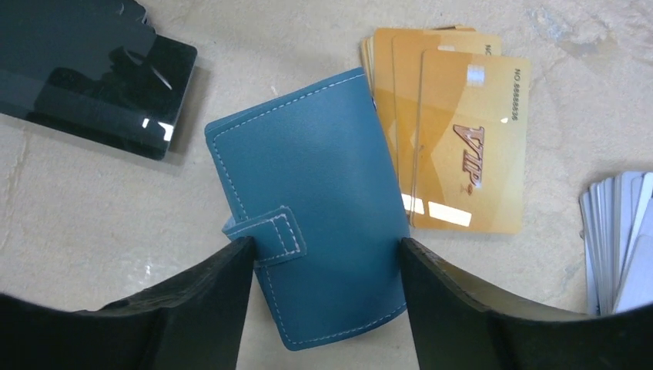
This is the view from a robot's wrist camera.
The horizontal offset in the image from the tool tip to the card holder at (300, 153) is 1.1 centimeters to the left.
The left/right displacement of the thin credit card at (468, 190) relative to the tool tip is 6.7 centimeters to the right.
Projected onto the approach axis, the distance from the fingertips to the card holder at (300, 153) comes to 2.1 centimeters.
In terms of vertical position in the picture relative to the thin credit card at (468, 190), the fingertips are further down.
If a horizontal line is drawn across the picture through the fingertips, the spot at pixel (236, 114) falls above it.
